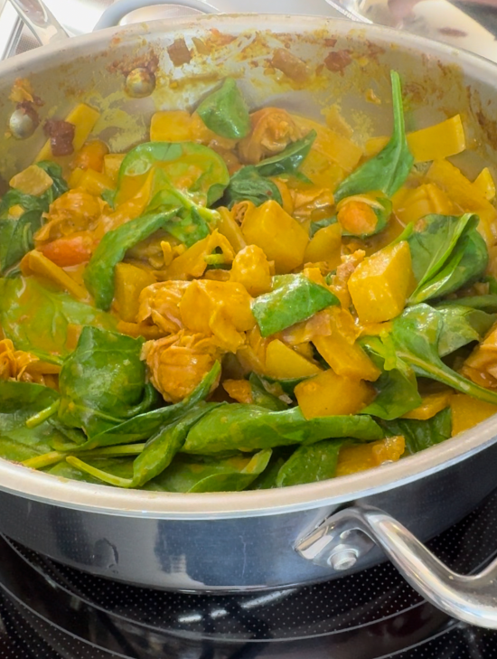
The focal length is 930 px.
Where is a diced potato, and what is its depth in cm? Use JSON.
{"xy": [382, 284], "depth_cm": 44.0}
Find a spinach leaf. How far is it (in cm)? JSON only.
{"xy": [271, 428], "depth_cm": 39.6}
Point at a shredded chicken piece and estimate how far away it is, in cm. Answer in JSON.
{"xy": [180, 362], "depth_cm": 43.3}
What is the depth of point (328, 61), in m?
0.534
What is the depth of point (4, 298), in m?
0.497
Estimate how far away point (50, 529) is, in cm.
36.3
